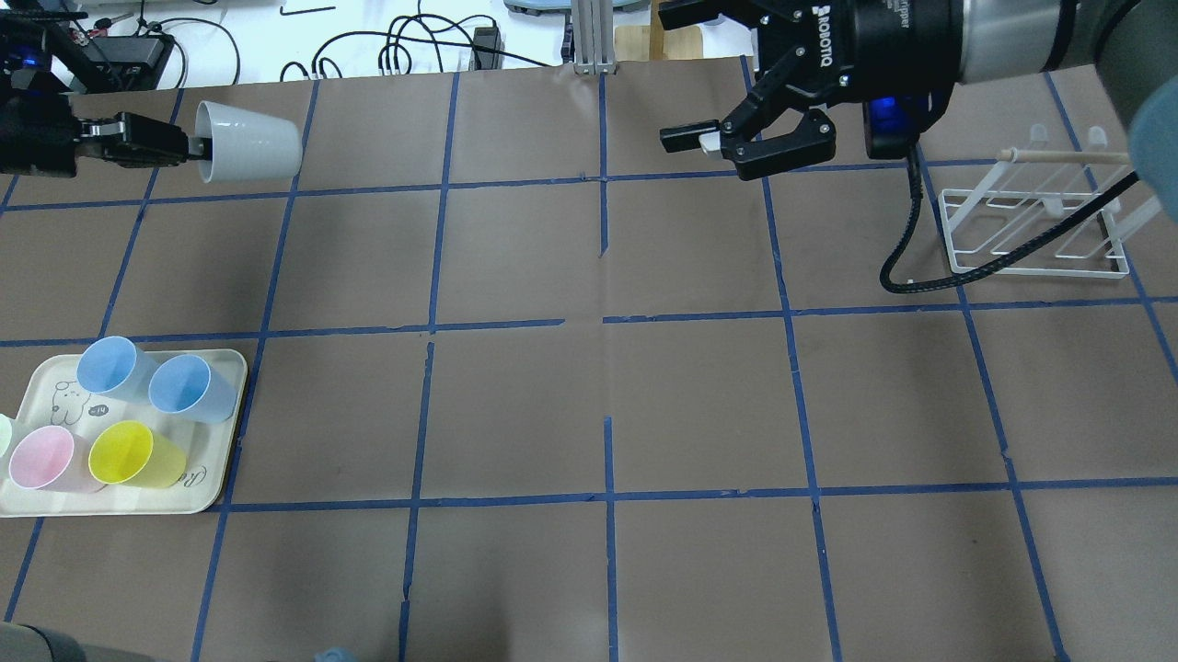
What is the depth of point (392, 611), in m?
0.744
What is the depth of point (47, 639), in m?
0.325
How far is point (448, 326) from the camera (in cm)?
89.6
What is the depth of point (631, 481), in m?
0.792
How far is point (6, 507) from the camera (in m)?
0.813
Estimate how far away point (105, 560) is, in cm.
78.9
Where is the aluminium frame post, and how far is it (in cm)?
(593, 19), 96.9 cm
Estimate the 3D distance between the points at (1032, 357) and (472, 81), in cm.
92.9
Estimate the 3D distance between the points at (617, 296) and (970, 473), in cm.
49.1
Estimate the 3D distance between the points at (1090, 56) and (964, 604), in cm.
61.0
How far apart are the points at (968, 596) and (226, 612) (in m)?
0.851
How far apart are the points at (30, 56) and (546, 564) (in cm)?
70.4
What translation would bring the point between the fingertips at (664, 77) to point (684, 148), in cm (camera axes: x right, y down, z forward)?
1.0, 5.3, -2.1
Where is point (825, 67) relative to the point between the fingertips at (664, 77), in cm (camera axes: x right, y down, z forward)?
9.0, 1.3, -4.9
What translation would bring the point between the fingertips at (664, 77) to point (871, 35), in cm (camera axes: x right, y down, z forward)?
10.6, 0.6, -7.4
